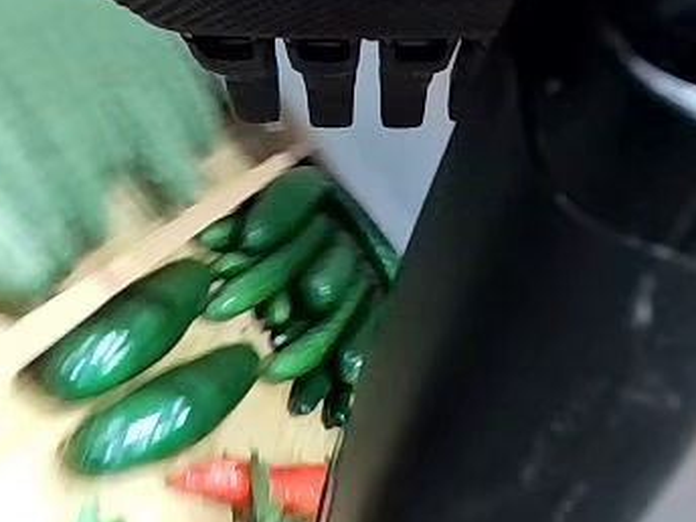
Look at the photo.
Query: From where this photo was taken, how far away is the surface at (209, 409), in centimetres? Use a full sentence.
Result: From where the picture was taken, the surface at (209, 409) is about 37.2 cm away.
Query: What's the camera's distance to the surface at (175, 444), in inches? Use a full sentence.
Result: Along the camera's viewing axis, the surface at (175, 444) is 13.7 in out.
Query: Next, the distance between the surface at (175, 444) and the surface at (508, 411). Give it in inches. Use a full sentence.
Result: Measured point to point, the surface at (175, 444) and the surface at (508, 411) are 12.3 in apart.
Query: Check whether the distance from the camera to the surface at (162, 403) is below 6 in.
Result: No
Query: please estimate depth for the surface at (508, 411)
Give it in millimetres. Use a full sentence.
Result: Relative to the camera, the surface at (508, 411) sits at a depth of 64 mm.
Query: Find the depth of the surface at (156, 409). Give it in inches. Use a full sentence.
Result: The surface at (156, 409) sits 13.5 in from the camera.
